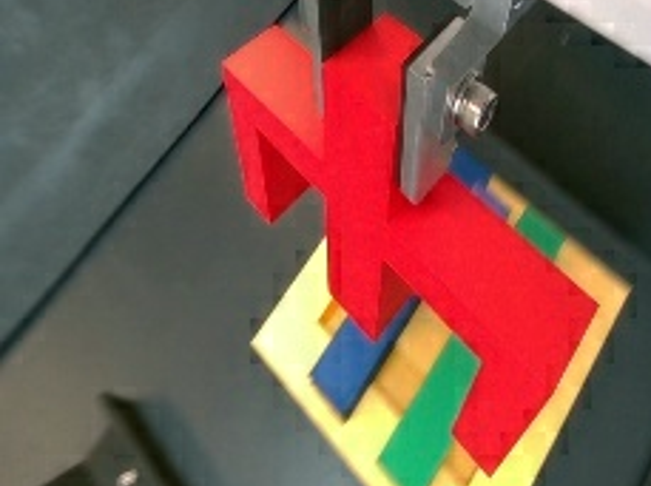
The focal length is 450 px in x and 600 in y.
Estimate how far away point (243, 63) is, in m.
0.181
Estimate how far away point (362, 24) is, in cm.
13.7
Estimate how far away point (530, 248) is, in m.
0.142
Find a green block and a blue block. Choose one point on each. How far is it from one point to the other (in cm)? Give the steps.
Green block: at (413, 456), depth: about 32.2 cm
Blue block: at (353, 359), depth: about 34.9 cm
Offset across the image: about 6.4 cm
Depth offset = 34.9 - 32.2 = 2.7 cm
Straight-line distance = sqrt(offset across the image^2 + depth offset^2) = sqrt(6.4^2 + 2.7^2) = 6.9 cm
